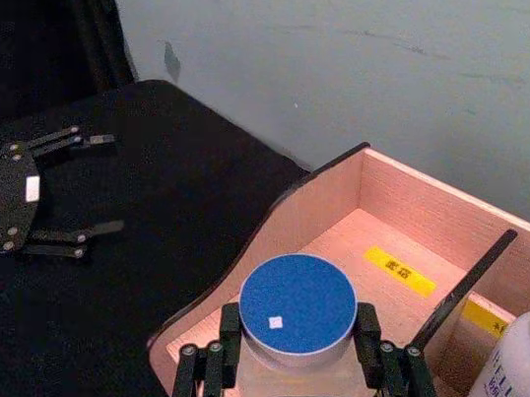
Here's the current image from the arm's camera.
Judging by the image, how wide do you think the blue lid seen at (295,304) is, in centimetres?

4.4cm

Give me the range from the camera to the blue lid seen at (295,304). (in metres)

0.146m

